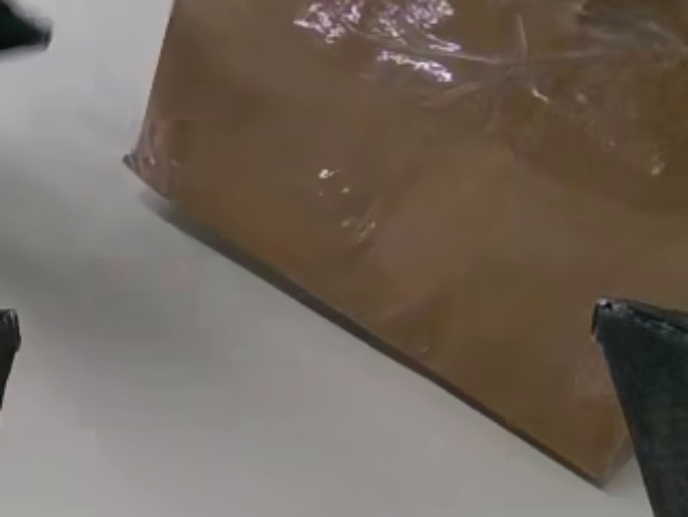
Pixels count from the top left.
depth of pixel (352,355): 11.8 inches.
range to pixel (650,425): 3.8 inches.
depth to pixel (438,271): 11.0 inches.
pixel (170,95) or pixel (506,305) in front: Pixel (506,305).
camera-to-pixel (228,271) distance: 12.7 inches.
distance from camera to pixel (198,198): 12.7 inches.
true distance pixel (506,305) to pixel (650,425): 6.9 inches.
